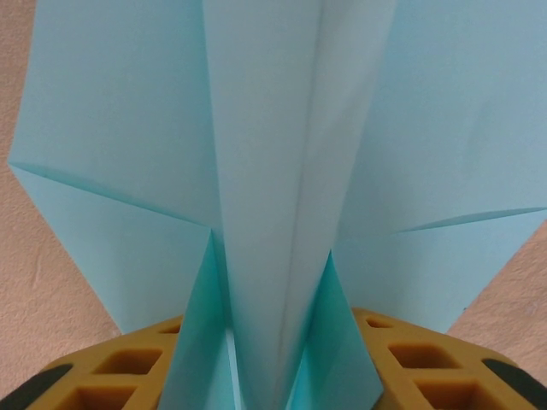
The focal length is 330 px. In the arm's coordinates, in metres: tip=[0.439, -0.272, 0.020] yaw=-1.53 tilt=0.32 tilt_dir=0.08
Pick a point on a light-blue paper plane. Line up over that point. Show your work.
Light-blue paper plane: at (253, 168)
Where the gripper would land: (272, 324)
Error right in the picture ≈ -0.004 m
Error up in the picture ≈ 0.044 m
Picture right, in the arm's axes = (cos(yaw), sin(yaw)) = (cos(-1.53), sin(-1.53)) = (0.041, -0.999)
Picture up, in the arm's axes = (-sin(yaw), cos(yaw)) = (0.999, 0.041)
Move = error right × picture right + error up × picture up = -0.004 × (0.041, -0.999) + 0.044 × (0.999, 0.041) = (0.044, 0.006) m
New position = tip + move = (0.439, -0.272) + (0.044, 0.006) = (0.483, -0.266) m
Distance to move = √(0.044² + 0.006²) = 0.044 m
Already lined up (within 0.02 m)? 0.044 ≥ 0.02, so no
